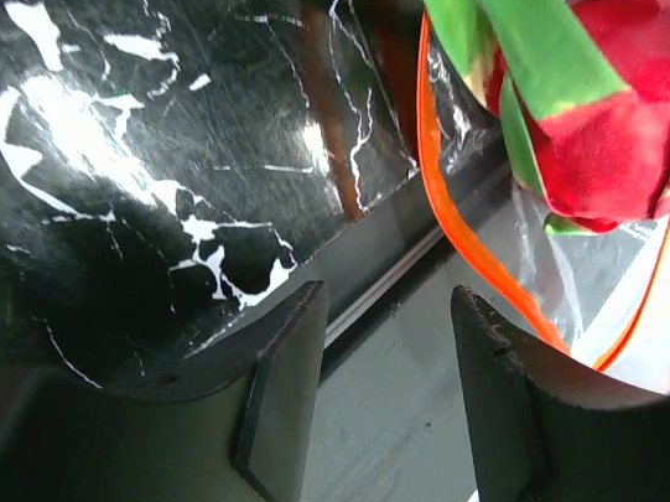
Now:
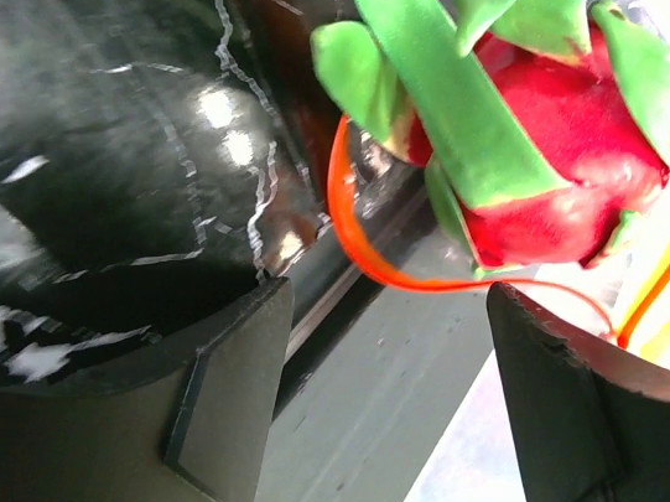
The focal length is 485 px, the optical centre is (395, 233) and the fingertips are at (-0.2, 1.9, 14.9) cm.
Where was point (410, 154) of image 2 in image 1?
[488, 100]
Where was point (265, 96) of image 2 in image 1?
[364, 52]
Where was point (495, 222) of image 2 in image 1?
[561, 144]
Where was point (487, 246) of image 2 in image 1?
[554, 182]
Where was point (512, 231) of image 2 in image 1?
[577, 154]
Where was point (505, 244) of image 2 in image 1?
[572, 176]
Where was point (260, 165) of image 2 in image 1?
[361, 106]
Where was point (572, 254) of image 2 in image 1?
[640, 187]
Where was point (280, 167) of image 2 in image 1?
[376, 113]
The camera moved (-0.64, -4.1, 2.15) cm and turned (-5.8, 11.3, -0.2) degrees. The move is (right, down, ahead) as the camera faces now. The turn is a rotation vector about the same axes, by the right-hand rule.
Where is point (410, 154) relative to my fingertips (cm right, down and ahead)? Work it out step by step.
Match in image 1: (488, 100)
Lens distortion: small
With the camera's turn undone = (488, 100) rotated by (5.8, -11.3, 0.2) degrees = (393, 49)
Parallax in y = 49 - 154 = -105 px
Pixels from centre = 49 - 233 = -184 px
Depth = (focal length × move down - pixels from centre × move ahead) / parallax = (485 × (-4.1) - (-184) × 2.15) / (-105) = (-1988.5 - (-395.6)) / (-105) = -1592.9 / (-105) = 15.2 cm
Right of the camera = (x - centre x) × depth / focal length = (410 - 395) × 15.2 / 485 = 0.5 cm
Down from the camera = (y - centre y) × depth / focal length = (154 - 233) × 15.2 / 485 = -2.5 cm
From the fingertips = (right, down, depth) - fingertips = (0.5, -2.5, 15.2) - (-0.2, 1.9, 14.9) = (0.7, -4.4, 0.3) cm
Between the fingers? no
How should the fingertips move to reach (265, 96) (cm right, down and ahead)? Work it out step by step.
Match in image 1: (364, 52)
Lens distortion: small
With the camera's turn undone = (364, 52) rotated by (5.8, -11.3, 0.2) degrees = (262, -14)
Parallax in y = -14 - 96 = -110 px
Pixels from centre = -14 - 233 = -247 px
Depth = (focal length × move down - pixels from centre × move ahead) / parallax = (485 × (-4.1) - (-247) × 2.15) / (-110) = (-1988.5 - (-531.05)) / (-110) = -1457.45 / (-110) = 13.2 cm
Right of the camera = (x - centre x) × depth / focal length = (265 - 395) × 13.2 / 485 = -3.5 cm
Down from the camera = (y - centre y) × depth / focal length = (96 - 233) × 13.2 / 485 = -3.7 cm
From the fingertips = (right, down, depth) - fingertips = (-3.5, -3.7, 13.2) - (-0.2, 1.9, 14.9) = (-3.3, -5.6, -1.7) cm
Between the fingers? no
